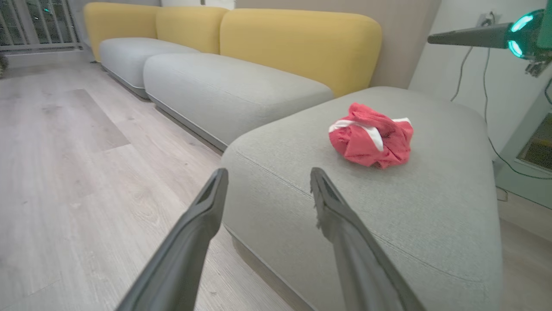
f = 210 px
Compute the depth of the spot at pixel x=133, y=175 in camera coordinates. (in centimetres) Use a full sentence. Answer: The spot at pixel x=133, y=175 lies at roughly 87.2 centimetres from the camera.
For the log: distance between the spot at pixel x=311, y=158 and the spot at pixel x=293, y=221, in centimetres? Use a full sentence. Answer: The straight-line distance between the spot at pixel x=311, y=158 and the spot at pixel x=293, y=221 is 13.1 centimetres.
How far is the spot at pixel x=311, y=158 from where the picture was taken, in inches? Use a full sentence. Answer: Seen from the camera, the spot at pixel x=311, y=158 lies at a depth of 17.1 inches.
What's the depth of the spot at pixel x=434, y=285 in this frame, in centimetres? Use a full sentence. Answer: Seen from the camera, the spot at pixel x=434, y=285 lies at a depth of 27.3 centimetres.
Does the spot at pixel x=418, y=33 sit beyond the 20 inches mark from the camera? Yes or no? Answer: Yes.
